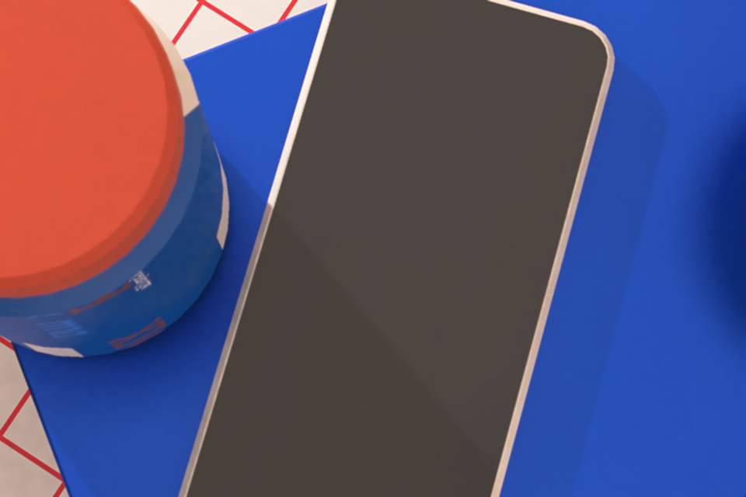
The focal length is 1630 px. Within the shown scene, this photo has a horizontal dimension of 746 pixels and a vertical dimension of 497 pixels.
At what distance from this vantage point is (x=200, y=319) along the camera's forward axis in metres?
0.41

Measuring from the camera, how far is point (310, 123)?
0.41 meters

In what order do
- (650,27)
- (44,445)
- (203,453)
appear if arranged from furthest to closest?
1. (44,445)
2. (650,27)
3. (203,453)

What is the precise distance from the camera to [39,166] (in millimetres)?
314

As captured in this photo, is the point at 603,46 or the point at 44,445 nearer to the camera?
the point at 603,46

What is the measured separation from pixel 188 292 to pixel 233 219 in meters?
0.03

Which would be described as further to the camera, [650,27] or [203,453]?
[650,27]

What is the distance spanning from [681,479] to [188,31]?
0.21 metres

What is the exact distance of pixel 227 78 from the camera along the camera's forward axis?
0.42m

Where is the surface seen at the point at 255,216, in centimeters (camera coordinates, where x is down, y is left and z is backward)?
(-0.8, 3.0, -41.3)

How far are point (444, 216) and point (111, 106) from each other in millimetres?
114

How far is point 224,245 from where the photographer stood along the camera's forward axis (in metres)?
0.41

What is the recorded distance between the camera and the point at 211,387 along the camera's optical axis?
39.9 cm

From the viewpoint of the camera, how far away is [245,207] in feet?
1.36

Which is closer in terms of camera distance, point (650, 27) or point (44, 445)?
point (650, 27)

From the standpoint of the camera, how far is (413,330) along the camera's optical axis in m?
0.40

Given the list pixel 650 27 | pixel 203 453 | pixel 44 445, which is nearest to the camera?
pixel 203 453

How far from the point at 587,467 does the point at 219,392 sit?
9.2 cm

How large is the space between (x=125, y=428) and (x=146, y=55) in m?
0.12

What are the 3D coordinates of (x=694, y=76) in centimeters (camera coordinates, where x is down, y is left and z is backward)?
(-4.4, -8.3, -42.1)

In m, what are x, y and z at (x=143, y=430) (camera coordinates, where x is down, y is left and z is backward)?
(0.045, 0.057, -0.404)

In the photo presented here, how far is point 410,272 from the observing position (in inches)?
15.86

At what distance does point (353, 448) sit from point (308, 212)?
0.06 m
